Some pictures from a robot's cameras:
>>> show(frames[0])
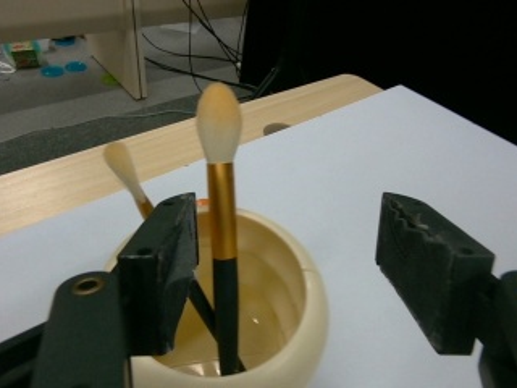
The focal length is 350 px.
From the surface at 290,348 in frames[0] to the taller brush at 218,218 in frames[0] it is 5.6 cm.
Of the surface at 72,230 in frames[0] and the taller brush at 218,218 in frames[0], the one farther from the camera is the surface at 72,230 in frames[0].
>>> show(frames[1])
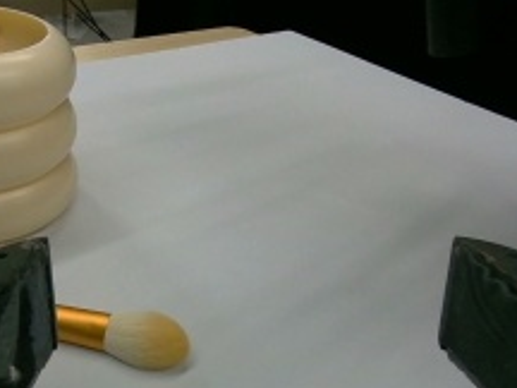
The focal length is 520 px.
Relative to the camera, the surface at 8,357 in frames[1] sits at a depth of 7.2 cm.
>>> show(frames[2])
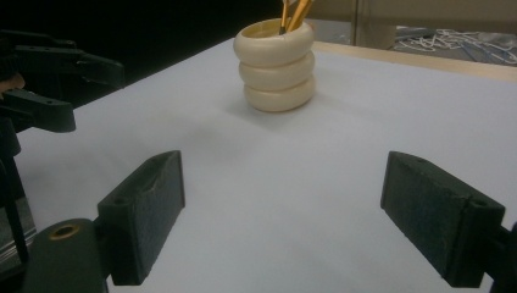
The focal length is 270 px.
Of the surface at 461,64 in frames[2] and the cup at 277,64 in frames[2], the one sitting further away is the surface at 461,64 in frames[2].
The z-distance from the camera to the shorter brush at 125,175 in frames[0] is 13.8 cm.
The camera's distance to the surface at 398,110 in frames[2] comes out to 31.8 cm.
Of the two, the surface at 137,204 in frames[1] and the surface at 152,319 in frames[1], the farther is the surface at 137,204 in frames[1].
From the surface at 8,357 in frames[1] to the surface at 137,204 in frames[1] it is 24.6 cm.
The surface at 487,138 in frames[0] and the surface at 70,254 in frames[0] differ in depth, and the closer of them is the surface at 70,254 in frames[0].
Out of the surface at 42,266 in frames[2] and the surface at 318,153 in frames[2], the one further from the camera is the surface at 318,153 in frames[2].
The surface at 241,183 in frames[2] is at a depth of 26.7 cm.
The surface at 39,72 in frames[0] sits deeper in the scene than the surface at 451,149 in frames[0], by 117.5 cm.
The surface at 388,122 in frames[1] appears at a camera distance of 49.5 cm.
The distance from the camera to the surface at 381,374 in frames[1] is 23.9 cm.
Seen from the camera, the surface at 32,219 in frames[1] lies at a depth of 25.7 cm.
